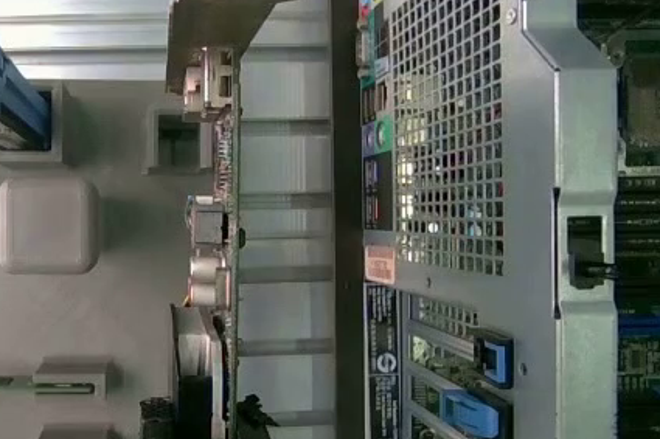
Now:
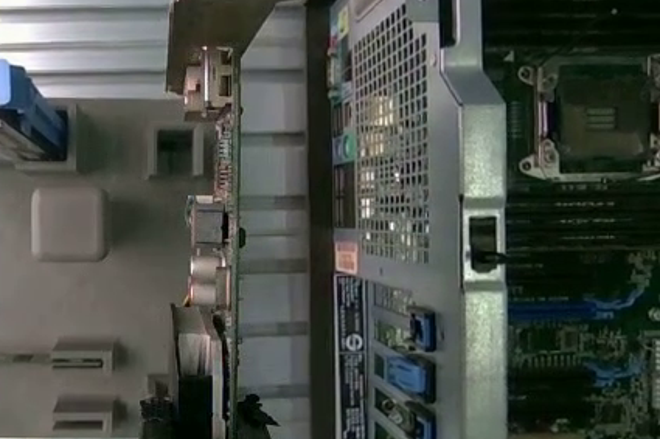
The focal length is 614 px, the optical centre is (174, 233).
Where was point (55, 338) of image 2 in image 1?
[39, 358]
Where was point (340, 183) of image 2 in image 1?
[373, 178]
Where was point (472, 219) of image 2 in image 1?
[571, 220]
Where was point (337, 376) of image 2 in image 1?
[367, 402]
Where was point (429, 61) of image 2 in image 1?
[505, 18]
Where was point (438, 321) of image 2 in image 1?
[518, 351]
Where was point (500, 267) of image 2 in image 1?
[608, 283]
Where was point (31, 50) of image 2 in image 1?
[17, 24]
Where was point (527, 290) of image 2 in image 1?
hidden
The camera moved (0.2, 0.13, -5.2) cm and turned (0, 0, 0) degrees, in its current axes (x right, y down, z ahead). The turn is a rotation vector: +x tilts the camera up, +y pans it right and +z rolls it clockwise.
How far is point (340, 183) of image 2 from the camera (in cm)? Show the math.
Match in image 1: (373, 178)
Lens distortion: small
Without the rotation = (373, 178) rotated by (0, 0, 0) degrees = (373, 178)
Shift in x = 373 - 340 = 33 px
Pixels from centre = 373 - 174 = 199 px
Depth = (focal length * move right - pixels from centre * move ahead) / shift = (614 * 0.2 - 199 * (-5.2)) / 33 = (122.8 - (-1034.8)) / 33 = 1157.6 / 33 = 35.1 cm
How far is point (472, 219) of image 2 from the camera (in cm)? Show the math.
Match in image 1: (571, 220)
Lens distortion: small
Without the rotation = (571, 220) rotated by (0, 0, 0) degrees = (571, 220)
Shift in x = 571 - 472 = 99 px
Pixels from centre = 571 - 174 = 397 px
Depth = (focal length * move right - pixels from centre * move ahead) / shift = (614 * 0.2 - 397 * (-5.2)) / 99 = (122.8 - (-2064.4)) / 99 = 2187.2 / 99 = 22.1 cm
